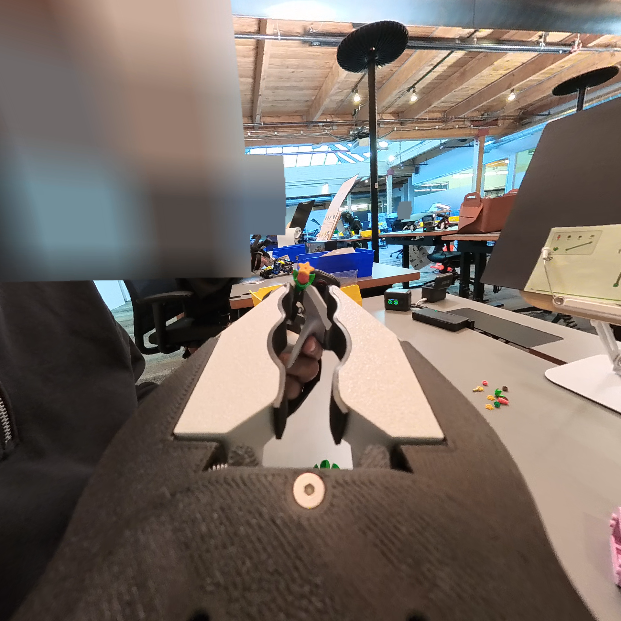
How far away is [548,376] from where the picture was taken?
42.2 centimetres

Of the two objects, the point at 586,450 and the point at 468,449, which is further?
the point at 586,450

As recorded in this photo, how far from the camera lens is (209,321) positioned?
1.253 m

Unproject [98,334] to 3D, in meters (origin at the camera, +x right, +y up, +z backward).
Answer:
(-0.226, -0.025, -0.278)

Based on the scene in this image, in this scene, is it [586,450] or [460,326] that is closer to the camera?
[586,450]

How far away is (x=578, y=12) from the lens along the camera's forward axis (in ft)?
7.779

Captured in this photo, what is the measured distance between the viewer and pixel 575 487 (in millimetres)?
259

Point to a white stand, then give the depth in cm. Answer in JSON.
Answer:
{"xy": [592, 378], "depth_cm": 40.5}

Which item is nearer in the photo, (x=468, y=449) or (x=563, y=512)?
(x=468, y=449)

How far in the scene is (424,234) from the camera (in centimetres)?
251.0

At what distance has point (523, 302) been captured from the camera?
2.614 metres

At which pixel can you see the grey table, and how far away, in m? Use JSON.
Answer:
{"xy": [550, 463], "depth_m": 0.286}

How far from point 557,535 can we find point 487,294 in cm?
341.2

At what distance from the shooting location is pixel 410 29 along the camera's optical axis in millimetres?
3518

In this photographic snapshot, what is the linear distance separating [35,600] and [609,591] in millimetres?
337

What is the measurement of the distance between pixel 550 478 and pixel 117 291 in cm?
530.1

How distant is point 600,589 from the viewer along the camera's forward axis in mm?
190

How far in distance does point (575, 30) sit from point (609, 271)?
4.012 m

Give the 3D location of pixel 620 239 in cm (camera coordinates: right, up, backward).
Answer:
(39.2, 8.9, -32.9)
